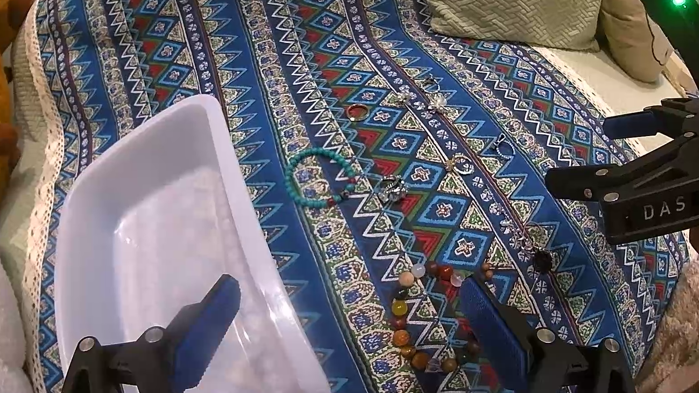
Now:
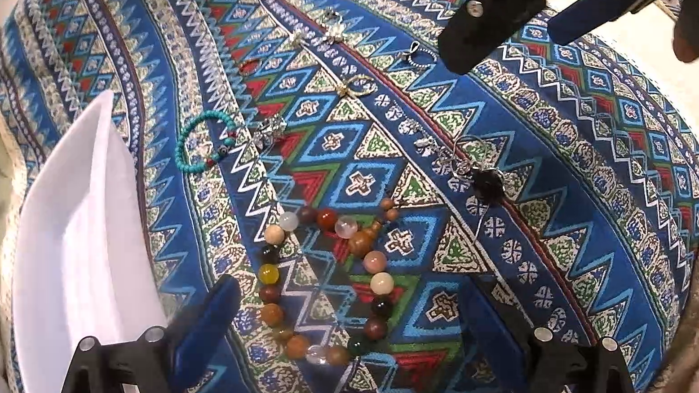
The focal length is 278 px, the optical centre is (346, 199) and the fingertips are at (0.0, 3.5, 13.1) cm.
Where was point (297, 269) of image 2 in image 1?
[421, 305]
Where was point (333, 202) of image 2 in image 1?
[445, 259]
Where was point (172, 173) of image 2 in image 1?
[280, 199]
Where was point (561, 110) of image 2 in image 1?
[590, 208]
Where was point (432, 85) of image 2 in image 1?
[511, 175]
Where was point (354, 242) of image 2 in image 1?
[460, 289]
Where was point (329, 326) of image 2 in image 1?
[442, 345]
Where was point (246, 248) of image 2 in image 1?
[375, 285]
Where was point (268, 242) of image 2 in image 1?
[403, 284]
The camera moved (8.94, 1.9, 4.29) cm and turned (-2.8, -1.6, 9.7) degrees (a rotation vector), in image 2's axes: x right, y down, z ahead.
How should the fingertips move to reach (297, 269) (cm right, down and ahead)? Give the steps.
Same point in image 1: (421, 305)
Lens distortion: too large to triangulate
Estimated depth ≈ 13.1 cm
Right of the camera = (x - centre x) · depth / focal length = (297 - 346) · 13.1 / 278 = -2.3 cm
Down from the camera = (y - centre y) · depth / focal length = (269 - 199) · 13.1 / 278 = 3.3 cm
Offset = (right, down, depth) - fingertips = (-2.3, 3.3, 13.1) - (0.0, 3.5, 13.1) = (-2.3, -0.2, 0.0) cm
If I closed now, would that point be between the fingertips? maybe
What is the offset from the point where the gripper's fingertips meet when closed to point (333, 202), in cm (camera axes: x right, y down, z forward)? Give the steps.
Same point in image 1: (445, 259)
Lens distortion: too large to triangulate
Estimated depth ≈ 14.5 cm
Right of the camera = (x - centre x) · depth / focal length = (333 - 346) · 14.5 / 278 = -0.7 cm
Down from the camera = (y - centre y) · depth / focal length = (202 - 199) · 14.5 / 278 = 0.2 cm
Offset = (right, down, depth) - fingertips = (-0.7, 0.2, 14.5) - (0.0, 3.5, 13.1) = (-0.7, -3.3, 1.4) cm
If I closed now, would that point be between the fingertips? no
